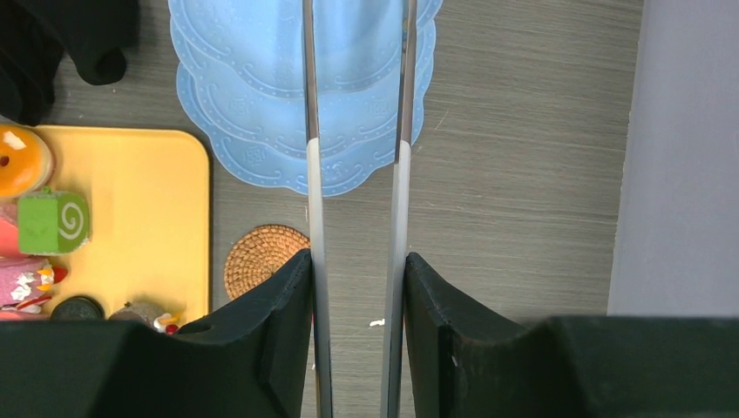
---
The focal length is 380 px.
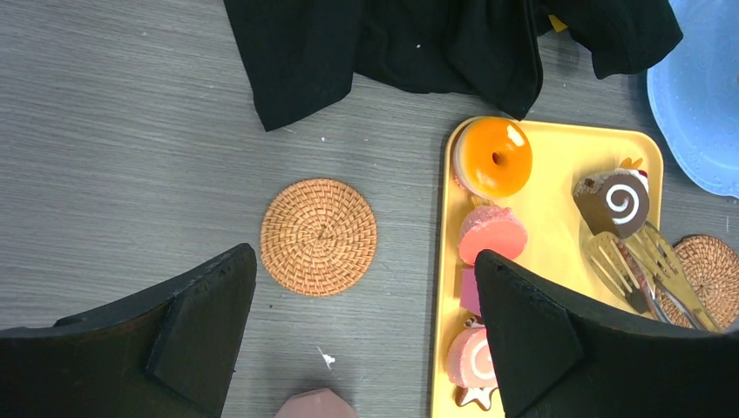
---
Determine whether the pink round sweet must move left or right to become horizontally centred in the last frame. Left.
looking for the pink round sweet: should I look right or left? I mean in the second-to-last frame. Left.
